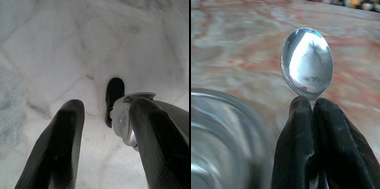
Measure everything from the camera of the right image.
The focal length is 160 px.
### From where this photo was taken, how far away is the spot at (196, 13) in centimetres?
45

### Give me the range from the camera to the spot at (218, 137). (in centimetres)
15

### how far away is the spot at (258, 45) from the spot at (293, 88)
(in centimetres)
24

